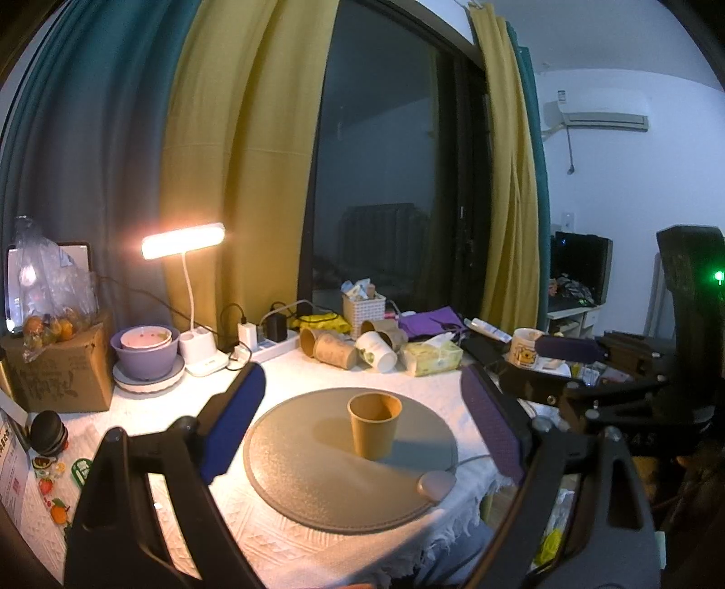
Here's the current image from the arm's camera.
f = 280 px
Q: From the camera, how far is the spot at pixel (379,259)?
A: 110.9 centimetres.
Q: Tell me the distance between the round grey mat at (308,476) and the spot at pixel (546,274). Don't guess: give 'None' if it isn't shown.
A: 129.2 centimetres.
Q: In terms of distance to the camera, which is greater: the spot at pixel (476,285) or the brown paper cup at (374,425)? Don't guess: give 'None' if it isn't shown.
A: The spot at pixel (476,285).
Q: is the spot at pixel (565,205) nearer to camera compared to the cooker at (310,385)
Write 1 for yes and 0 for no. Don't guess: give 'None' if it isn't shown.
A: None
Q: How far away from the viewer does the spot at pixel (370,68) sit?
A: 88.6 centimetres.
